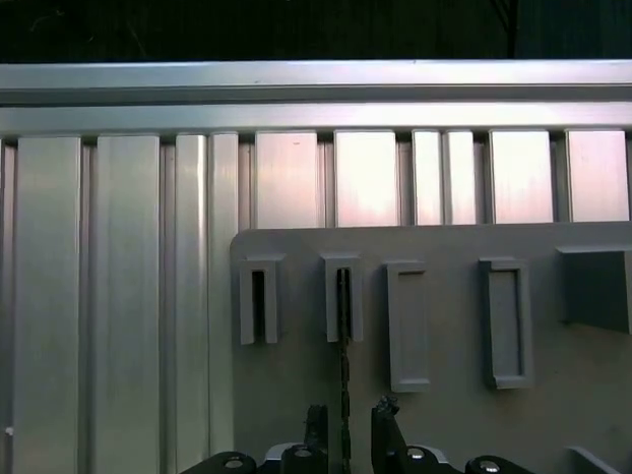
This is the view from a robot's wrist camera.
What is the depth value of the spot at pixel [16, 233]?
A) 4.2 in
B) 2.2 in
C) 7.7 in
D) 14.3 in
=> C
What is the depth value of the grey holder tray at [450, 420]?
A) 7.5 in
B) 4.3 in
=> A
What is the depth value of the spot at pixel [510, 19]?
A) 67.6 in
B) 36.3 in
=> B
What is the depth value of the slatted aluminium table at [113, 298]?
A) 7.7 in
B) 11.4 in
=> A
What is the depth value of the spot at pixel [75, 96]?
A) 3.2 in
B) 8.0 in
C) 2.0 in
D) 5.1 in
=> B
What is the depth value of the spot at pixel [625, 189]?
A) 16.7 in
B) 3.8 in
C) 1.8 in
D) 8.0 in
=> D
